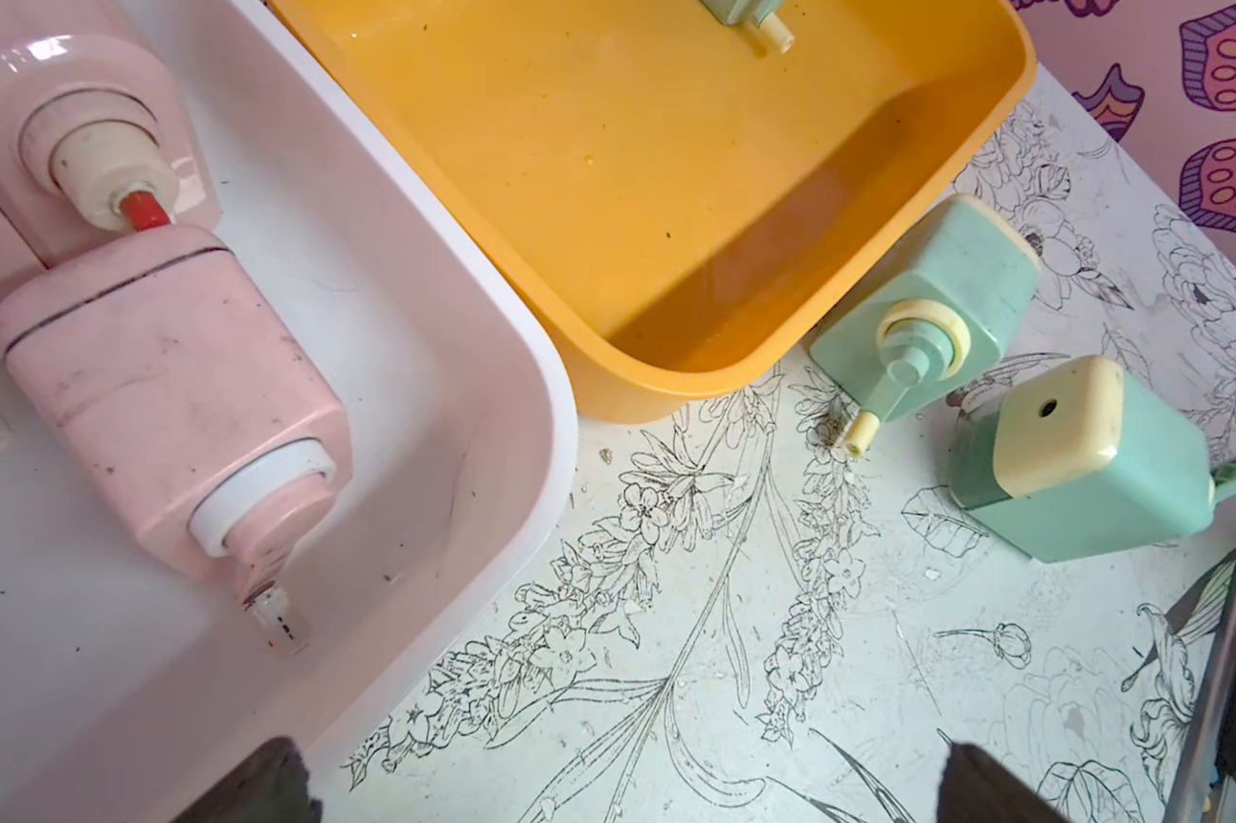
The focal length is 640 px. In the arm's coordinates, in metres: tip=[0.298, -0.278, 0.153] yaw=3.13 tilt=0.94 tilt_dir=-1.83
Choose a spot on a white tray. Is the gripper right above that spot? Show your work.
White tray: at (1, 690)
Spot straight below the gripper: (494, 753)
Error right in the image ≈ -0.139 m
Error up in the image ≈ 0.015 m
Image right, in the arm's axes = (cos(yaw), sin(yaw)) = (cos(3.13), sin(3.13)) = (-1.000, 0.012)
Image up, in the arm's axes = (-sin(yaw), cos(yaw)) = (-0.012, -1.000)
Move = error right * image right + error up * image up = -0.139 * (-1.000, 0.012) + 0.015 * (-0.012, -1.000) = (0.139, -0.017) m
Goal = tip + move = (0.298, -0.278) + (0.139, -0.017) = (0.437, -0.295) m
Distance to move = sqrt(0.139^2 + (-0.017)^2) = 0.140 m
Lined up (within 0.02 m)? 0.140 >= 0.02, so no
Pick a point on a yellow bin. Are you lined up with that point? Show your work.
Yellow bin: at (678, 179)
Spot straight below the gripper: (494, 753)
Error right in the image ≈ 0.071 m
Error up in the image ≈ 0.243 m
Image right, in the arm's axes = (cos(yaw), sin(yaw)) = (cos(3.13), sin(3.13)) = (-1.000, 0.012)
Image up, in the arm's axes = (-sin(yaw), cos(yaw)) = (-0.012, -1.000)
Move = error right * image right + error up * image up = 0.071 * (-1.000, 0.012) + 0.243 * (-0.012, -1.000) = (-0.074, -0.242) m
Goal = tip + move = (0.298, -0.278) + (-0.074, -0.242) = (0.224, -0.520) m
Distance to move = sqrt((-0.074)^2 + (-0.242)^2) = 0.253 m
Lined up (within 0.02 m)? 0.253 >= 0.02, so no
